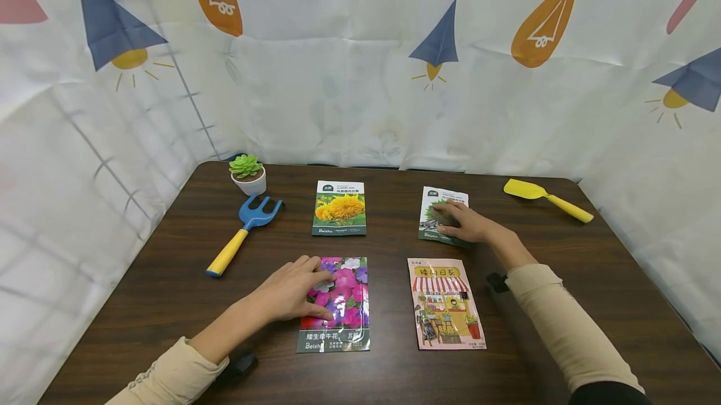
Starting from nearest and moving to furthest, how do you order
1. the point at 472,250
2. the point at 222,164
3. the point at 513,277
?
the point at 513,277 < the point at 472,250 < the point at 222,164

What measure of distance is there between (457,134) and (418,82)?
175 millimetres

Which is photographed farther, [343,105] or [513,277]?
[343,105]

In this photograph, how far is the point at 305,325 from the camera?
42.1 centimetres

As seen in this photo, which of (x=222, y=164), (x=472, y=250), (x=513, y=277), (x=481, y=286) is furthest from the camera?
(x=222, y=164)

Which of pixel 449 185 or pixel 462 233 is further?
pixel 449 185

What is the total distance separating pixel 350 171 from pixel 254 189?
0.777 feet

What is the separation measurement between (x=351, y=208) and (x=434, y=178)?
258 millimetres

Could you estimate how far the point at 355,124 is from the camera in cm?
61.5

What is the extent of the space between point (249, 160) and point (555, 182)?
2.629 ft

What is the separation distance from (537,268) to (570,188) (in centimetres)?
47.6

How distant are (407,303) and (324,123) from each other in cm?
46.3

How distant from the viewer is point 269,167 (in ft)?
2.318

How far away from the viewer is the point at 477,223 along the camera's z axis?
0.480 meters

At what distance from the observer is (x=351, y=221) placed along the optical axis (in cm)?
56.8

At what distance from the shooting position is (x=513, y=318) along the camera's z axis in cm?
45.6

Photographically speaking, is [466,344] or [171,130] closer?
[466,344]

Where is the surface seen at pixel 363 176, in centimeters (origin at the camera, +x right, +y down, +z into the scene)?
(-1.9, -7.6, 67.0)

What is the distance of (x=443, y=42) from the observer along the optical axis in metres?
0.446

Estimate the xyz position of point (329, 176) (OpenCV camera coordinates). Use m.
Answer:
(-0.107, -0.074, 0.662)

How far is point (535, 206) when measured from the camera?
0.665 meters

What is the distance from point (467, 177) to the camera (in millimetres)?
727

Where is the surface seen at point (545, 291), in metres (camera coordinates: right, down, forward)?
(0.245, 0.138, 0.366)
